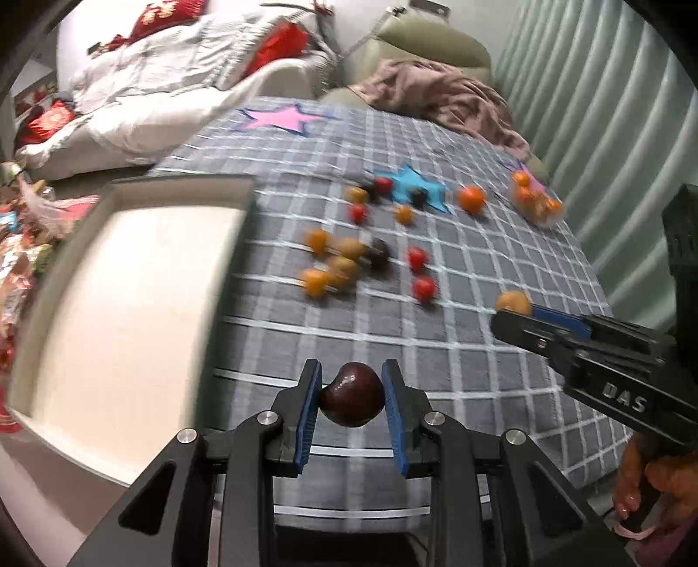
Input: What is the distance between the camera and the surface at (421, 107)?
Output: About 82.6 cm.
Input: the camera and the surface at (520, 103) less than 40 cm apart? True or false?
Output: False.
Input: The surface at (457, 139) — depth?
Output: About 53.8 cm.
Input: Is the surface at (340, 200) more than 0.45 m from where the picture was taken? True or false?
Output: False.
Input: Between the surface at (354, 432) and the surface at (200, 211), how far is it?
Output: About 26.3 cm.
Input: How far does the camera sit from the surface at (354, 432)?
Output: About 16.1 cm.
